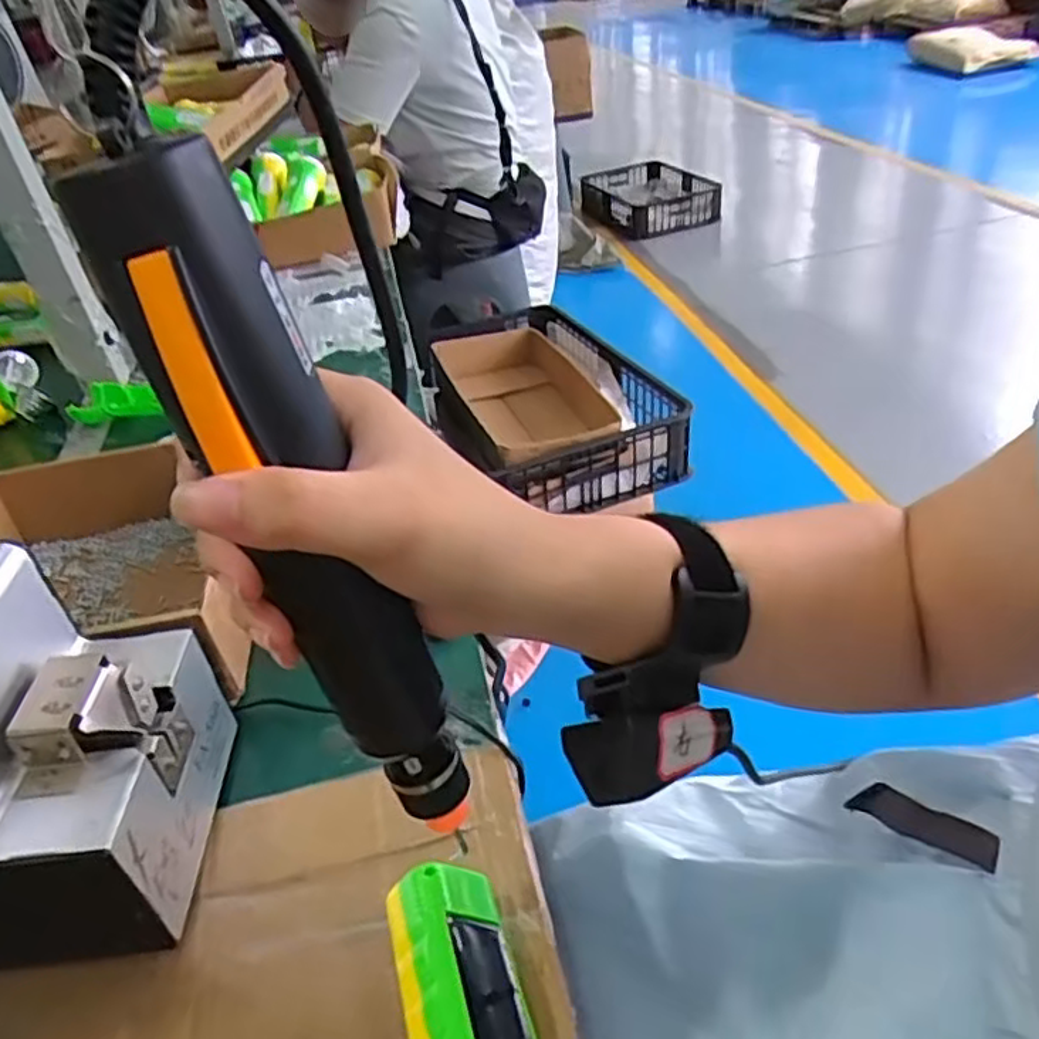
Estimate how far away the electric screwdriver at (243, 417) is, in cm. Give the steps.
Edges: (124, 156), (454, 813)
True size across the view ≈ 21.9 cm
Apparent size = √((454 - 124)² + (813 - 156)²) = 735 px
Focal length ≈ 810 px
Depth = focal length × true size / apparent size = 810 × 21.9 / 735 = 24.1 cm
